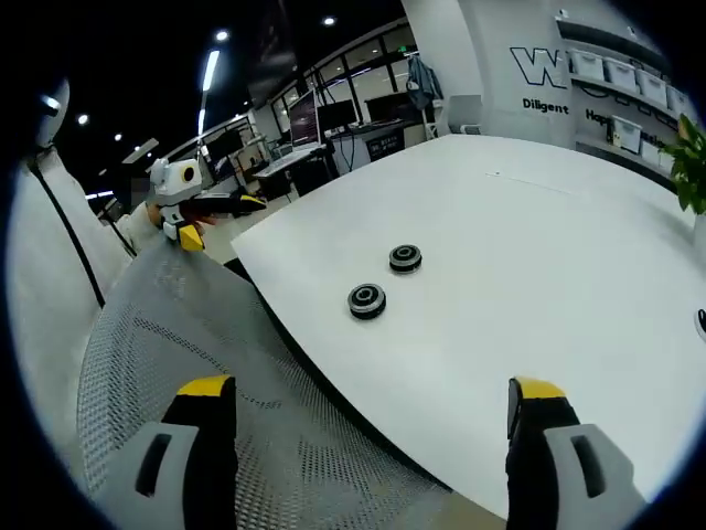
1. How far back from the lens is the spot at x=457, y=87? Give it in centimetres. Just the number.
174
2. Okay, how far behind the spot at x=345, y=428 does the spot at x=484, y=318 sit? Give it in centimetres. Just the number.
4
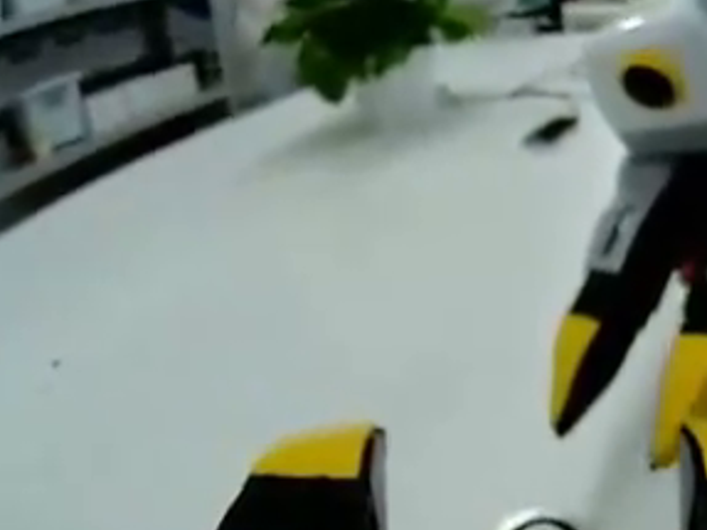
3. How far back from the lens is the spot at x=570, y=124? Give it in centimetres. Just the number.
66
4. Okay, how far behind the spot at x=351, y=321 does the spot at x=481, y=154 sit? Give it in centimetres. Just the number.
26
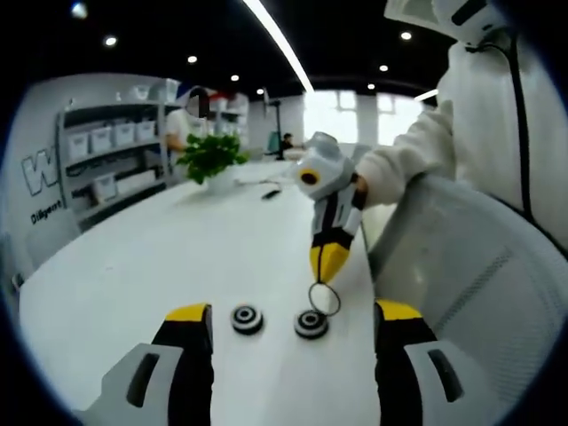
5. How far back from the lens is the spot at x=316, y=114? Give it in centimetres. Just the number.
458
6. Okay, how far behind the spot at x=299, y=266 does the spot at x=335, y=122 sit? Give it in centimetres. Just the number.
420
